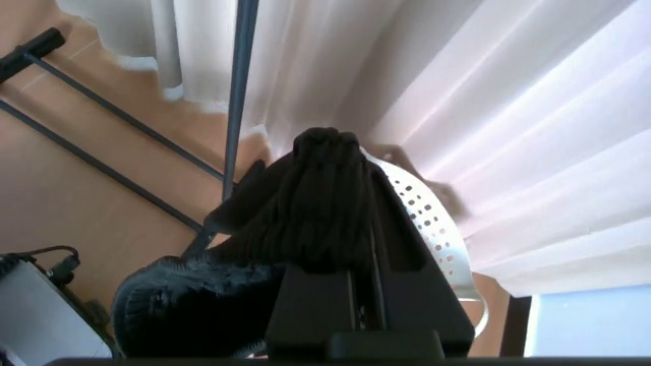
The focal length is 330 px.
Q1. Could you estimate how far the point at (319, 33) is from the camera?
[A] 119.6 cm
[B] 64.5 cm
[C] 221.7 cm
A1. B

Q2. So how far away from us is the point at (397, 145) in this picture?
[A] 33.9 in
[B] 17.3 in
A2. A

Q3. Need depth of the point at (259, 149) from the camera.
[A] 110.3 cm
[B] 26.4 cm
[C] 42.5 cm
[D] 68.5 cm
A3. A

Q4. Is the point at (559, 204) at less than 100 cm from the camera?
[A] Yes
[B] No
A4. A

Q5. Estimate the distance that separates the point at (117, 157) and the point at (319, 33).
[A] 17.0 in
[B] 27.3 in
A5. B

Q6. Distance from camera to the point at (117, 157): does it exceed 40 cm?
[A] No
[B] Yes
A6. B

